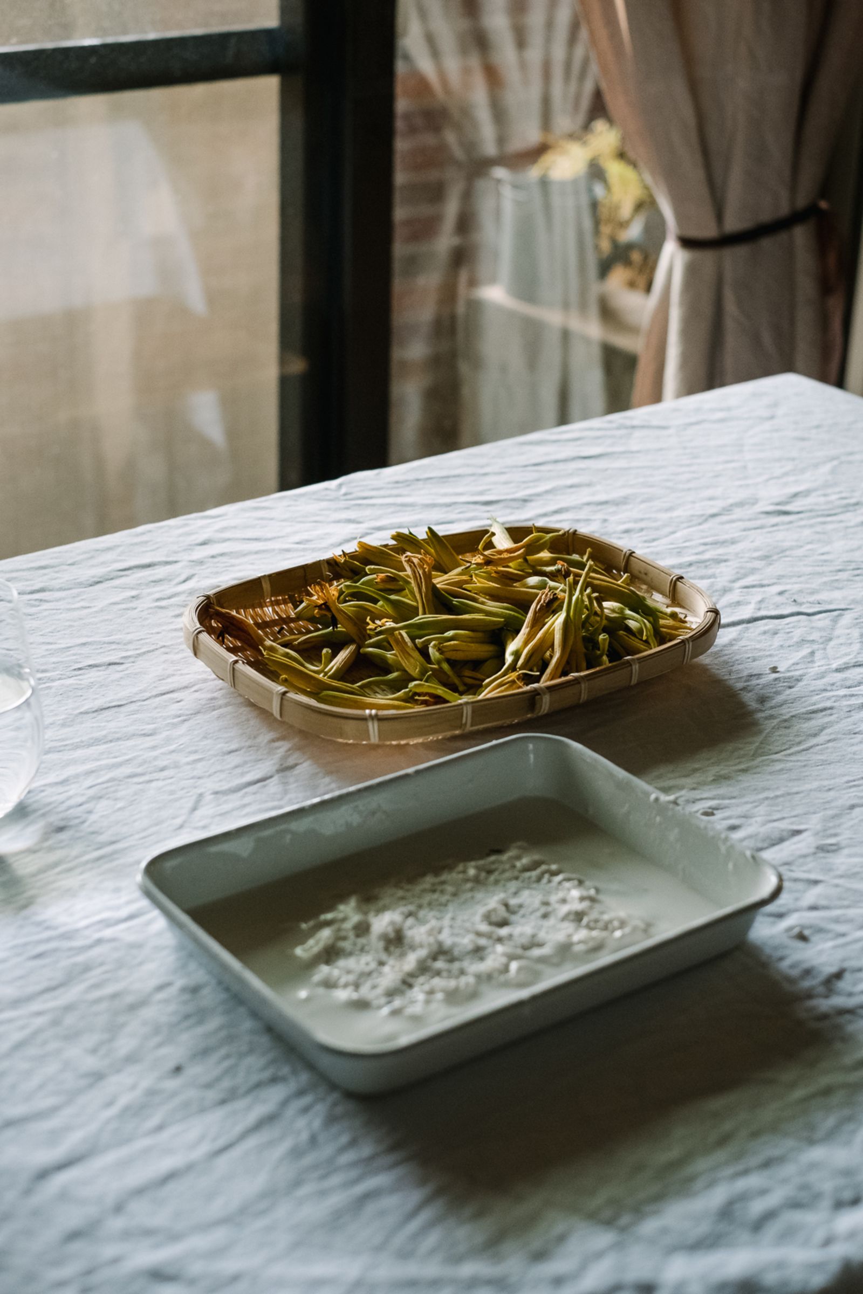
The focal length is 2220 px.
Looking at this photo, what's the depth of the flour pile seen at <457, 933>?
approx. 100.7 cm

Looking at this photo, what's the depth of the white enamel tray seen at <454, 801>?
approx. 110.2 cm

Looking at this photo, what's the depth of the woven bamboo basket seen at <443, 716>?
approx. 115.5 cm

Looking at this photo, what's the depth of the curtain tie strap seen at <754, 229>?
approx. 241.7 cm

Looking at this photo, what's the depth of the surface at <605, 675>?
approx. 120.4 cm

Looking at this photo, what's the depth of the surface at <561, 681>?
approx. 118.6 cm

